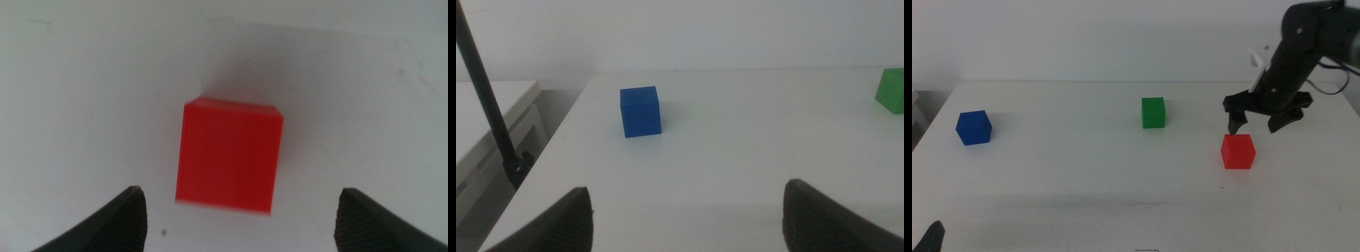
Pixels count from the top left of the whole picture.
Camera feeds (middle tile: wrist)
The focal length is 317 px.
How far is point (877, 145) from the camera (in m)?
0.41
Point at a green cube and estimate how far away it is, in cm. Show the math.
Pixel: (892, 89)
Endpoints: (889, 69), (889, 110)
Size in pixels = 110 - 69 = 41 px
Real size: about 6.4 cm
Distance = focal length * real size / size in pixels = 317 * 6.4 / 41 = 49.5 cm
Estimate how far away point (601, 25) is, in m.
0.61
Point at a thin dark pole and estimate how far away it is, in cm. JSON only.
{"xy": [487, 105], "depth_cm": 44.3}
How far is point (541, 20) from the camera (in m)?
0.61
